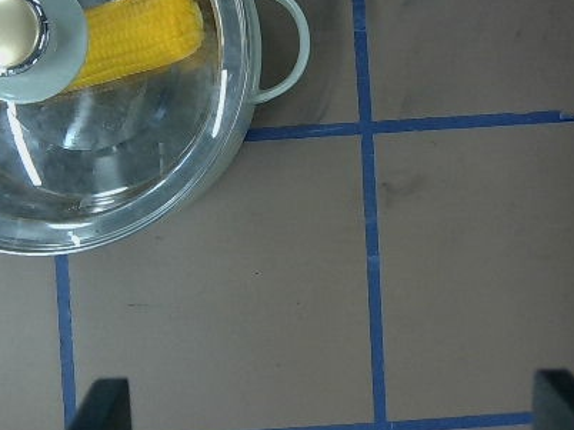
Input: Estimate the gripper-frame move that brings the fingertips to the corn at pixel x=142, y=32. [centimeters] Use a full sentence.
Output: The hand-frame displacement from the fingertips to the corn at pixel x=142, y=32 is 9.8 centimeters to the left, 10.4 centimeters up and 26.7 centimeters forward.
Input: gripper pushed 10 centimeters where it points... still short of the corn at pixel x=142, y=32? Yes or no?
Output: Yes.
